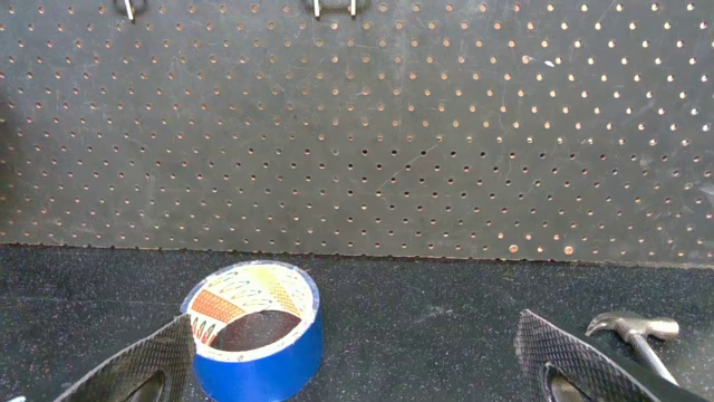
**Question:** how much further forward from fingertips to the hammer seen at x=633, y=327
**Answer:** 0.119 m.

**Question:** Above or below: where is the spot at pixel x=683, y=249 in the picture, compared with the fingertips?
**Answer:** Above.

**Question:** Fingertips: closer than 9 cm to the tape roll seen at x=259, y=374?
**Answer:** No.

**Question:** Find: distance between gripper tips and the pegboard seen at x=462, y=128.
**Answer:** 0.240 m.

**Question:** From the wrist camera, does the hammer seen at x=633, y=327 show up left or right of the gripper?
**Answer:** Right.

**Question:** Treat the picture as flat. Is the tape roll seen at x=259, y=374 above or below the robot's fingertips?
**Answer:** Below.

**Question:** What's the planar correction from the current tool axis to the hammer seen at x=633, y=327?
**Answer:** 0.198 m right; 0.129 m down.

